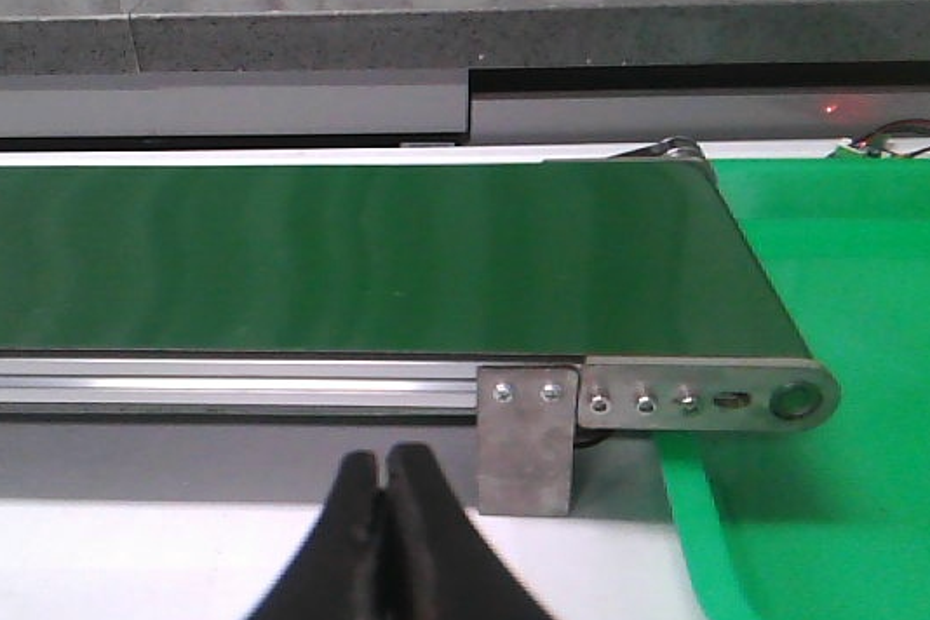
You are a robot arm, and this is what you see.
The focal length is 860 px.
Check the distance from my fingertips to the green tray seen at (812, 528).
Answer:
242 mm.
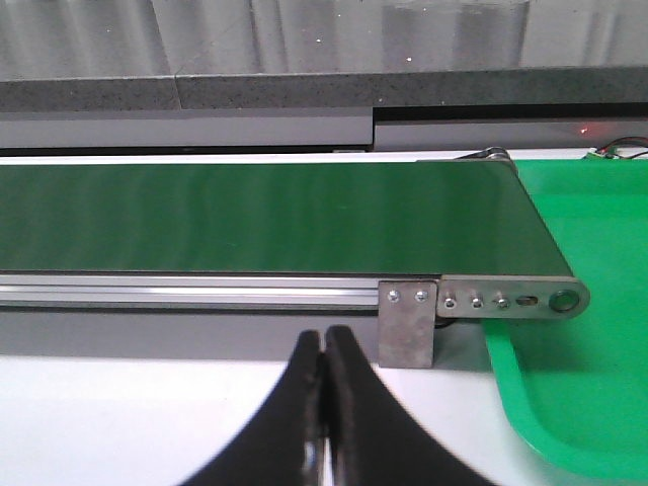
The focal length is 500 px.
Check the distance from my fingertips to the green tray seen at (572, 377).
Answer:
241 mm.
